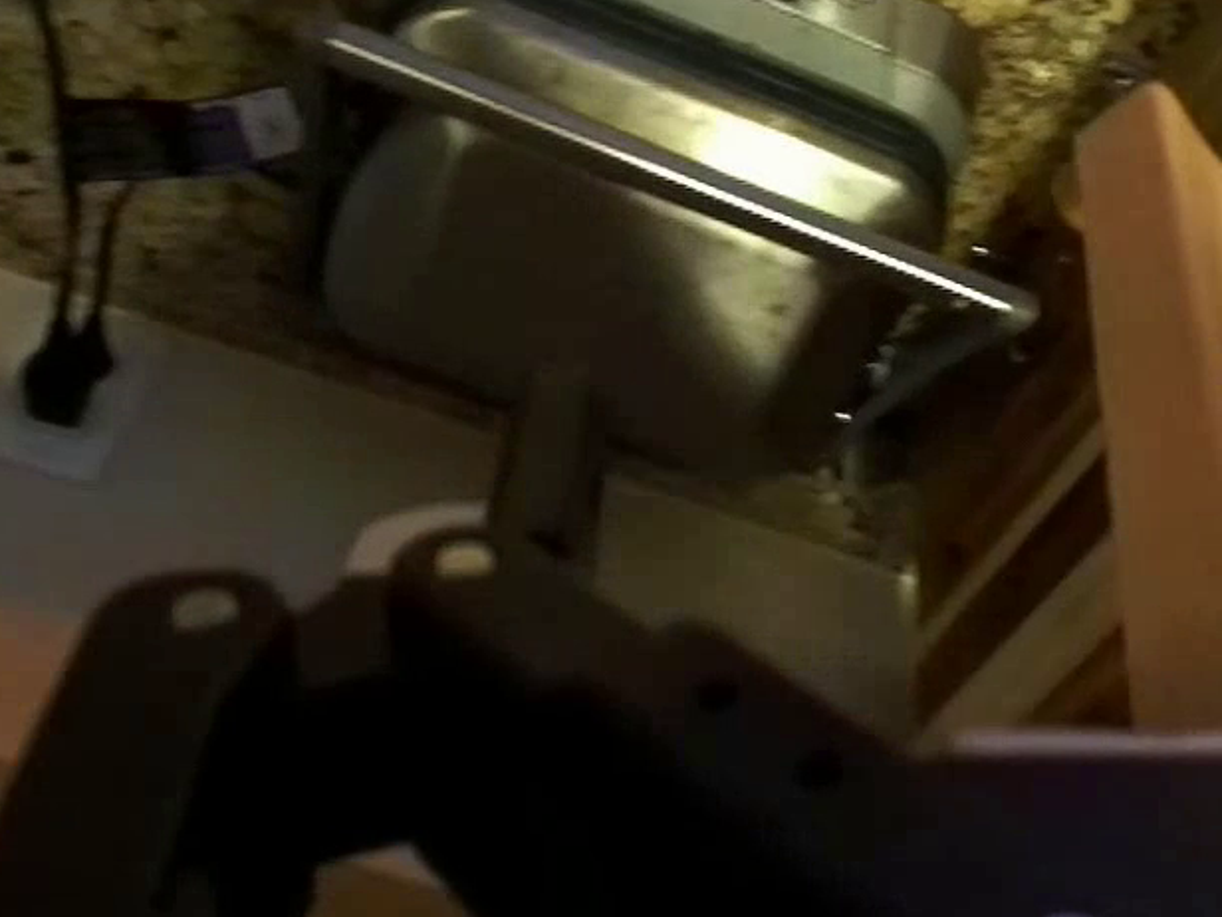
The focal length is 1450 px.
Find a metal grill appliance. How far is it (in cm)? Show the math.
Location: (655, 185)
Endpoints: (328, 40), (1026, 325)
Apparent size = √((1026 - 328)² + (325 - 40)²) = 754 px
Physical size ≈ 31.8 cm
Depth = focal length × physical size / apparent size = 1450 × 31.8 / 754 = 61.2 cm
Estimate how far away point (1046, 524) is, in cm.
70.1
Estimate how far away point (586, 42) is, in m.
0.675
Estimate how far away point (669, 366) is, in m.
0.761
